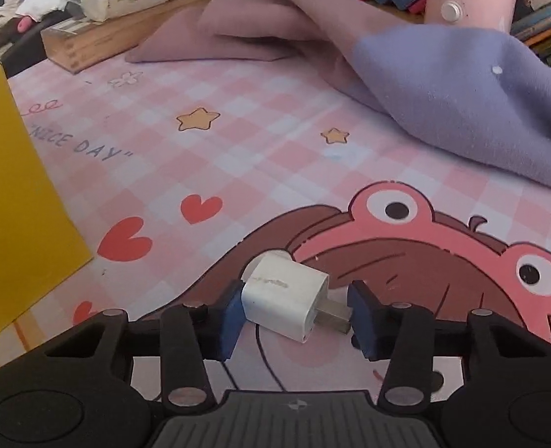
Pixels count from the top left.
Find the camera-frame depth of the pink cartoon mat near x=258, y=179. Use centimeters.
About 23.1 centimeters
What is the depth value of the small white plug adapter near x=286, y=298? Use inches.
About 5.1 inches
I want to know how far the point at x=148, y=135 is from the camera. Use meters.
About 0.273 meters
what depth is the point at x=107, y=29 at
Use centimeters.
About 38.1 centimeters
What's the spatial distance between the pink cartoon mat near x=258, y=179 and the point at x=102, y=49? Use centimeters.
About 32.8 centimeters
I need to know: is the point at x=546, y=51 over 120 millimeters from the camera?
Yes
